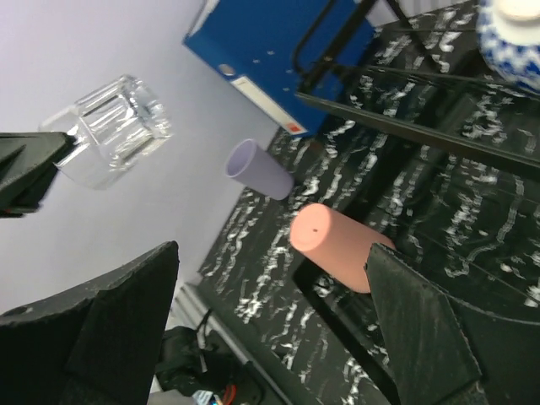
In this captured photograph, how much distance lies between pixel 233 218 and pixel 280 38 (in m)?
0.412

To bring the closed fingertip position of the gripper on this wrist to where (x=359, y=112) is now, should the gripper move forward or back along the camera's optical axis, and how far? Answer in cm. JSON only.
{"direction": "forward", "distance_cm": 11.0}

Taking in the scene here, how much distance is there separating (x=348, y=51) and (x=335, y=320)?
56.5 cm

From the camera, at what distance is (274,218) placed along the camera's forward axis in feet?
2.280

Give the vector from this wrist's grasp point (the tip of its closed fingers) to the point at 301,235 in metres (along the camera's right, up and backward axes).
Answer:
(0.035, -0.015, -0.236)

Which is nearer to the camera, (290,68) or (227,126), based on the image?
(290,68)

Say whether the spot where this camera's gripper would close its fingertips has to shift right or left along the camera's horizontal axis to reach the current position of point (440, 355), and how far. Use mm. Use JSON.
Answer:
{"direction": "right", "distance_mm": 44}

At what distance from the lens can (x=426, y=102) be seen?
21.31 inches

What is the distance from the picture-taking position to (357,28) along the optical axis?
348mm

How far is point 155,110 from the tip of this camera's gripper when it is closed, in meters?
0.215

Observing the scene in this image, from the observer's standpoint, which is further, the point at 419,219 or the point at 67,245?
the point at 67,245

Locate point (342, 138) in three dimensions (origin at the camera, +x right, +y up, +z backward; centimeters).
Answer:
(13.7, 13.4, -65.7)

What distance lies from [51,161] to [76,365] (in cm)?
26.0

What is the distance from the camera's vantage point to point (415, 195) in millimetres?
480

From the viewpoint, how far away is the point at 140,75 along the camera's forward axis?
0.679 m

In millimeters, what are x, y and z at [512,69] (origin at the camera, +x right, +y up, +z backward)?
(146, 83, -200)

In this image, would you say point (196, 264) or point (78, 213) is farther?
point (196, 264)

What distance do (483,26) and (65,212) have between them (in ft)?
2.379

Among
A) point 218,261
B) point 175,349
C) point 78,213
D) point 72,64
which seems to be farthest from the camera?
point 218,261

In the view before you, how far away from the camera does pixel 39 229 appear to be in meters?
0.643

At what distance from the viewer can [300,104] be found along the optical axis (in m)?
0.688

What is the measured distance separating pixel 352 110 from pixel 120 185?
588mm

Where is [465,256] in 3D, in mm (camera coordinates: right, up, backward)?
(230, -60, -393)

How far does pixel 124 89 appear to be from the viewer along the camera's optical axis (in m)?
0.292

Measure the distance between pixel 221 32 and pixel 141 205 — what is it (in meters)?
0.398

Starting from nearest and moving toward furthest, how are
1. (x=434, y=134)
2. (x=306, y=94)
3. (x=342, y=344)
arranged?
(x=434, y=134) → (x=306, y=94) → (x=342, y=344)

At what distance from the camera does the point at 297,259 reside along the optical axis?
0.593 meters
